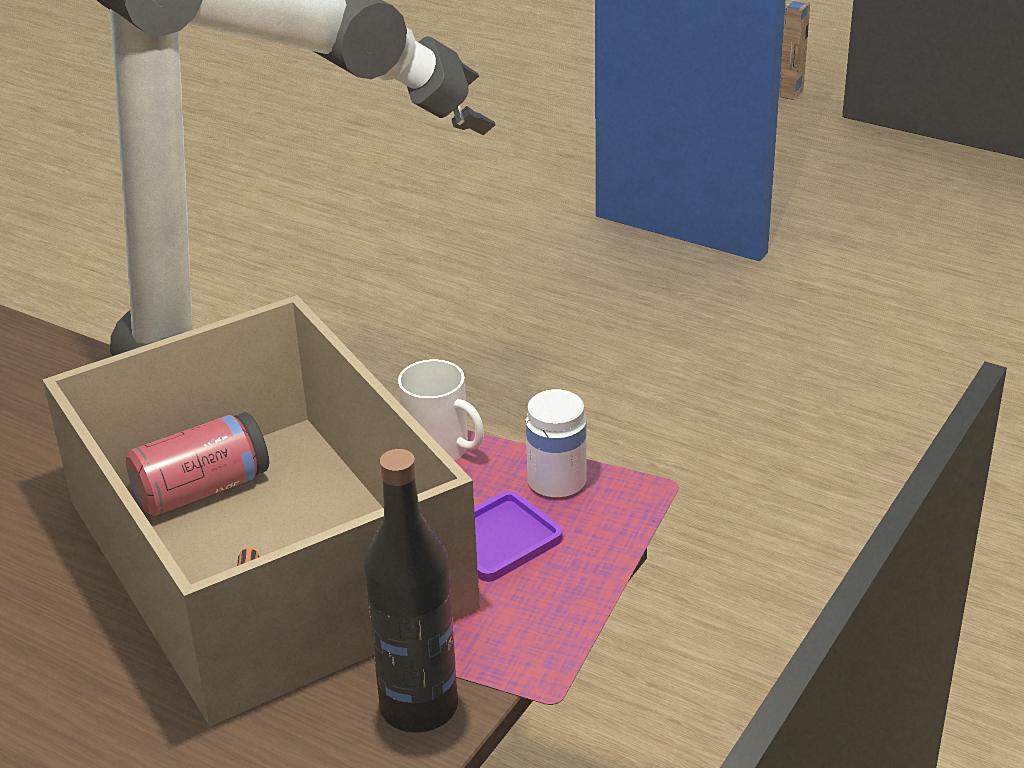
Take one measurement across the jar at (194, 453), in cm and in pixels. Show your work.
Actual size ≈ 7.6 cm
Endpoints: (185, 430), (210, 494)
Size in the image = √((210 − 185)² + (494 − 430)²) = 69 px
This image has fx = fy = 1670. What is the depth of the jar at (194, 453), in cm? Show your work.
Depth = focal length × actual size ÷ size in the image = 1670 × 7.6 ÷ 69 = 183.9 cm
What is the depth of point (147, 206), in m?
1.796
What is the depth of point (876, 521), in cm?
298.2
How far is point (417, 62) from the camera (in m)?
1.954
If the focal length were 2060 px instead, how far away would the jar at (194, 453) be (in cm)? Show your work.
Depth = focal length × actual size ÷ size in the image = 2060 × 7.6 ÷ 69 = 226.9 cm
